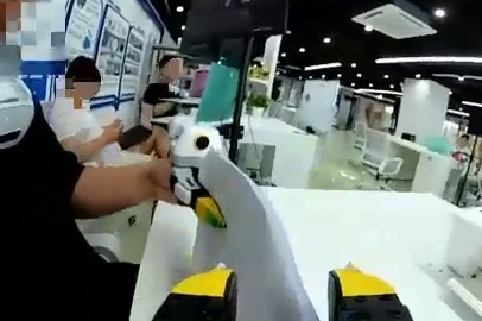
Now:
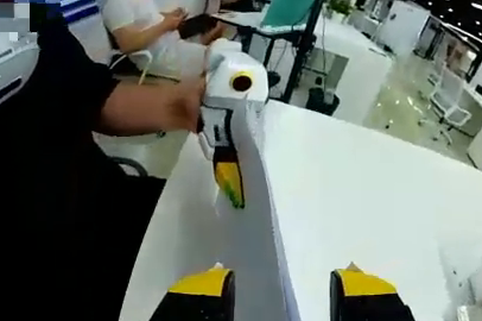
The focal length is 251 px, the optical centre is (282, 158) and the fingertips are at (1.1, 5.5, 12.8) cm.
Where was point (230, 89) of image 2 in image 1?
[194, 149]
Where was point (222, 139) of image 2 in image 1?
[195, 185]
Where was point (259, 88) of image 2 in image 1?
[216, 145]
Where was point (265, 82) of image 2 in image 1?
[220, 141]
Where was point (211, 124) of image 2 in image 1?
[184, 177]
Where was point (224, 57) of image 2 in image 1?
[184, 127]
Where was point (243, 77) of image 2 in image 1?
[203, 137]
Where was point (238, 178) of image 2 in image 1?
[216, 207]
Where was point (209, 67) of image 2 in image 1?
[172, 136]
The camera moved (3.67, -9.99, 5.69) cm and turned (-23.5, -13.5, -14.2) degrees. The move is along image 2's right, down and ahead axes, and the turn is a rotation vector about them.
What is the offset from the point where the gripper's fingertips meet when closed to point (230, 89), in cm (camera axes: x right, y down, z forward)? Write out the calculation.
Same point in image 1: (194, 149)
Lens distortion: small
Without the rotation = (194, 149) rotated by (23.5, 13.5, 14.2) degrees = (269, 26)
Parallax in y = 26 - 89 = -63 px
Pixels from centre = 26 - 158 = -132 px
Depth = (focal length * move down - pixels from centre * move ahead) / parallax = (251 * (-9.99) - (-132) * 5.69) / (-63) = (-2507.49 - (-751.08)) / (-63) = -1756.41 / (-63) = 27.9 cm
Right of the camera: about -6.0 cm
Down from the camera: about -8.0 cm
From the fingertips = (right, down, depth) - fingertips = (-6.0, -8.0, 27.9) - (1.1, 5.5, 12.8) = (-7.1, -13.5, 15.1) cm
Is that point where the fingertips would close? no
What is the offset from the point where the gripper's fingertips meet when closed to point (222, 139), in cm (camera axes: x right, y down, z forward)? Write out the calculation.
Same point in image 1: (195, 185)
Lens distortion: small
Without the rotation = (195, 185) rotated by (23.5, 13.5, 14.2) degrees = (264, 66)
Parallax in y = 66 - 139 = -73 px
Pixels from centre = 66 - 158 = -92 px
Depth = (focal length * move down - pixels from centre * move ahead) / parallax = (251 * (-9.99) - (-92) * 5.69) / (-73) = (-2507.49 - (-523.48)) / (-73) = -1984.01 / (-73) = 27.2 cm
Right of the camera = (x - centre x) * depth / focal length = (222 - 282) * 27.2 / 251 = -6.5 cm
Down from the camera = (y - centre y) * depth / focal length = (139 - 158) * 27.2 / 251 = -2.1 cm
From the fingertips = (right, down, depth) - fingertips = (-6.5, -2.1, 27.2) - (1.1, 5.5, 12.8) = (-7.6, -7.6, 14.4) cm
Is that point where the fingertips would close? no
